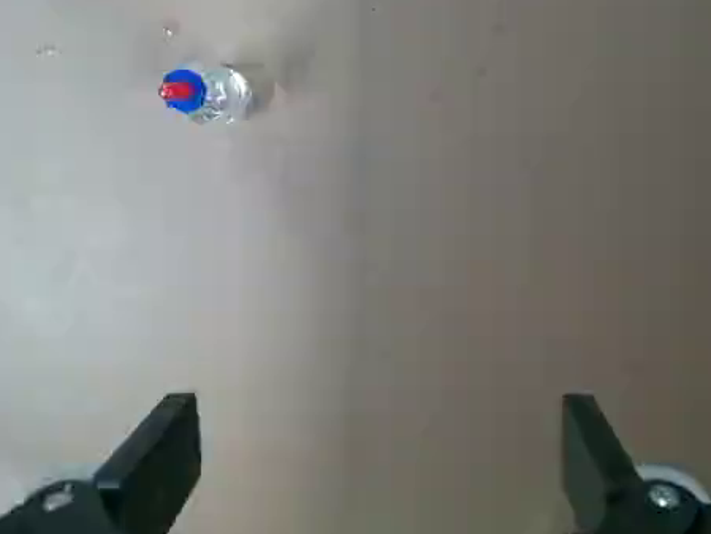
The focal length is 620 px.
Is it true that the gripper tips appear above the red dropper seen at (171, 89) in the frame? no
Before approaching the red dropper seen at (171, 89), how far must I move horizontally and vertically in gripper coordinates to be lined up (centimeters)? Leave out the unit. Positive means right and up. -19.4, 9.3
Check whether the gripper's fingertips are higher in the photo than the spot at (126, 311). no
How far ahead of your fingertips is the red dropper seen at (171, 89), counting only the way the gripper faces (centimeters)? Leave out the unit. 35.4
